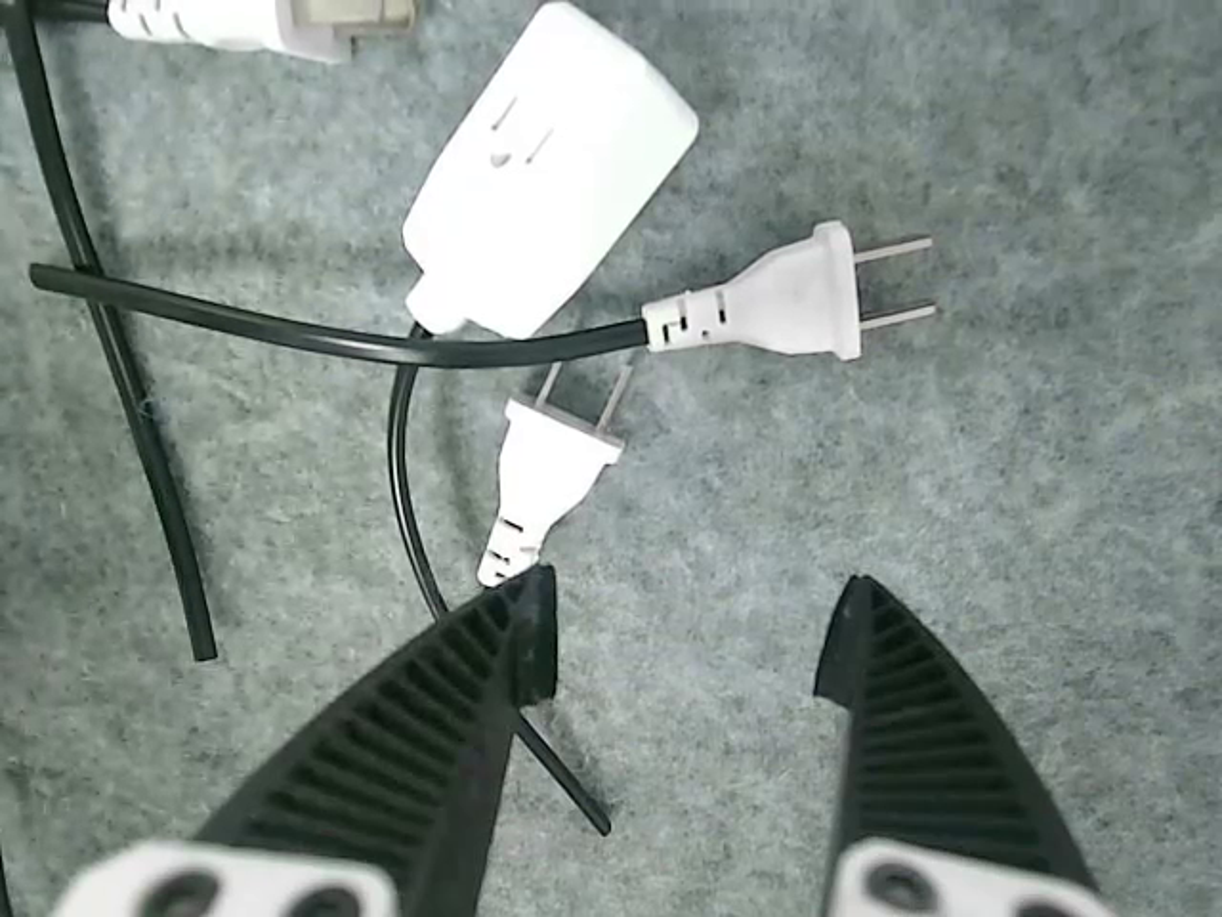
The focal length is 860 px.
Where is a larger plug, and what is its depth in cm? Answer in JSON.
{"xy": [774, 306], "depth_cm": 15.7}
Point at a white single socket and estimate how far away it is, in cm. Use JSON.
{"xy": [550, 163], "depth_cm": 13.7}
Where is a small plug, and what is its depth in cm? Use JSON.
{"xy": [548, 465], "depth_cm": 16.8}
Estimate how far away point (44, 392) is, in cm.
18.3
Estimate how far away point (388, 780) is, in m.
0.087
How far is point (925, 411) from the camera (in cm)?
17.2
